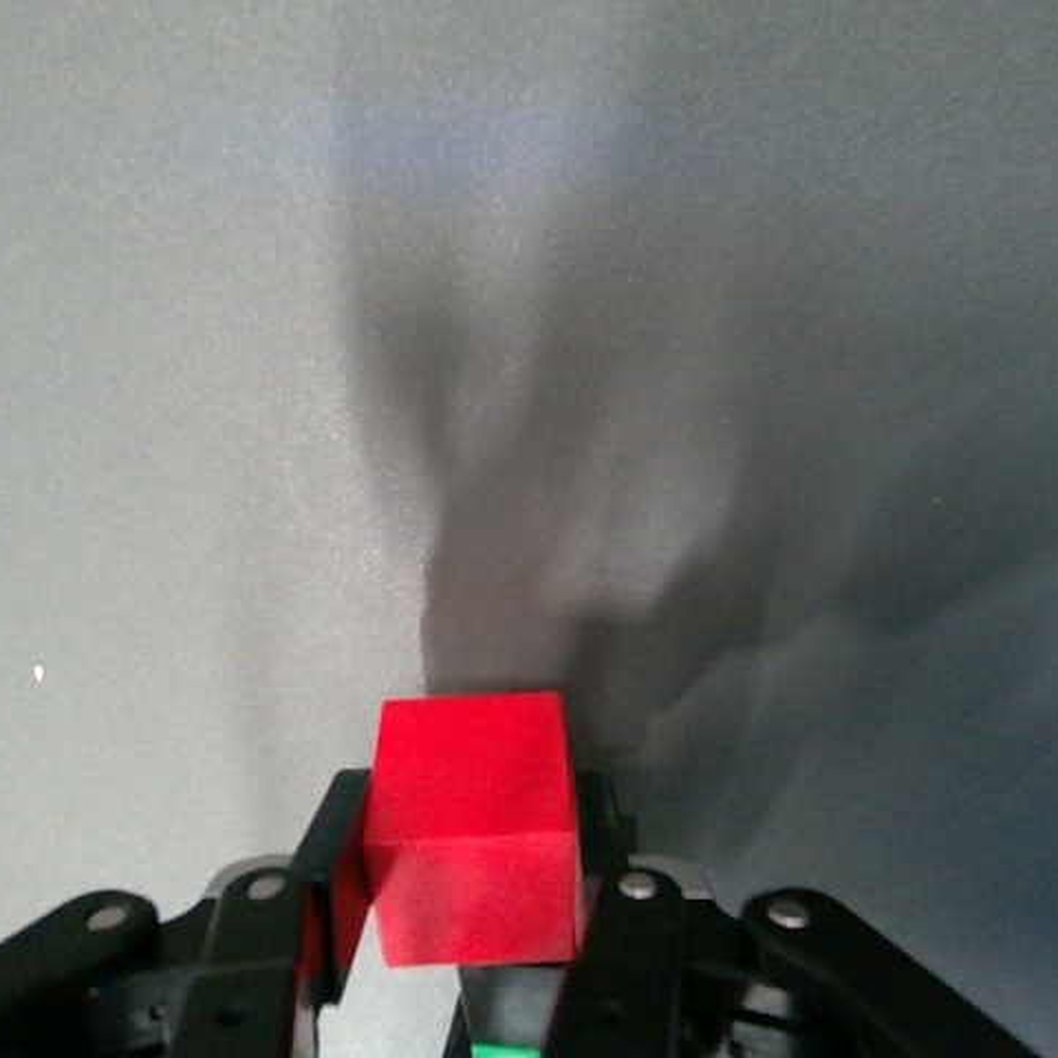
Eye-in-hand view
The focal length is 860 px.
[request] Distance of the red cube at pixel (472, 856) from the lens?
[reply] 13.2 cm
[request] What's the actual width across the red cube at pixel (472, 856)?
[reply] 3.4 cm
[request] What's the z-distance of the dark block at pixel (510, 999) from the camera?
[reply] 16.4 cm
